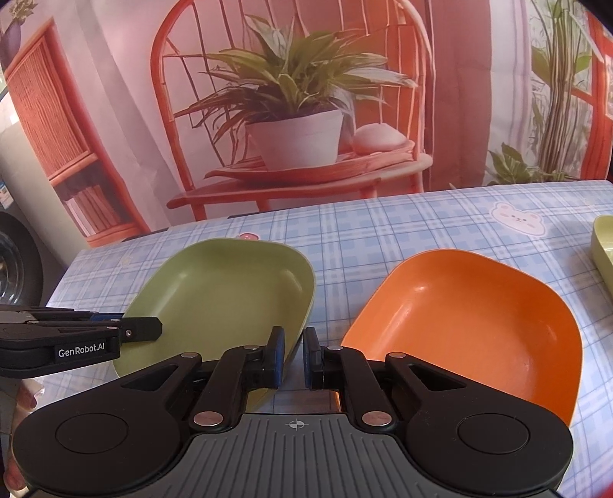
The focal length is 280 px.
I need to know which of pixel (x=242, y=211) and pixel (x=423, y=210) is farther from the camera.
It would be pixel (x=242, y=211).
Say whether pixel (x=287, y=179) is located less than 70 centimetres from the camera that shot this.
Yes.
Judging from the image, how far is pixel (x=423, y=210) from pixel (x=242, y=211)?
About 33.0 centimetres, straight-line.
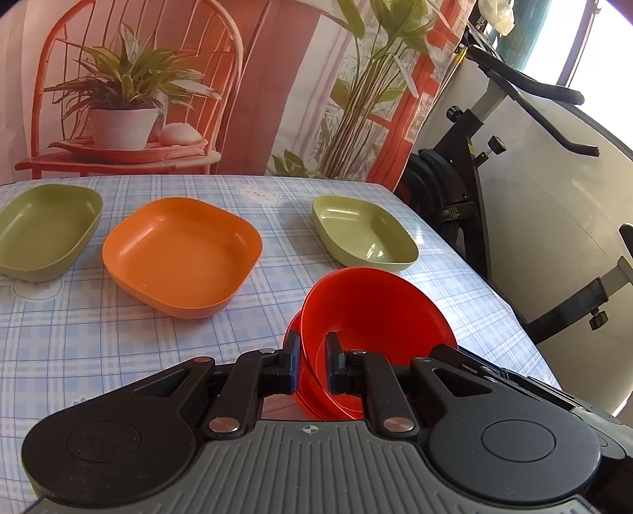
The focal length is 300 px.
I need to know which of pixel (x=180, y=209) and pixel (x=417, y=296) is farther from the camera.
It would be pixel (x=180, y=209).
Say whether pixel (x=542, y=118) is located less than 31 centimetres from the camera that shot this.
No.
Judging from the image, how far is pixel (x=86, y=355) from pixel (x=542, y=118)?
About 117.2 centimetres, straight-line.
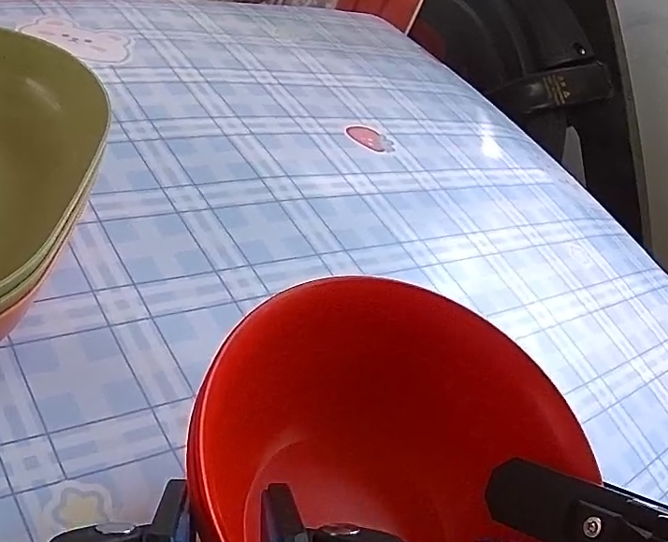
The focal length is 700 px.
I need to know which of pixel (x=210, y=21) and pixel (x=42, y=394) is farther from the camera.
It would be pixel (x=210, y=21).
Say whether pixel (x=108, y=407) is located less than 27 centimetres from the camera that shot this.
Yes.
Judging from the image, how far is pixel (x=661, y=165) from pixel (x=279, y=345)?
About 98.4 centimetres, straight-line.
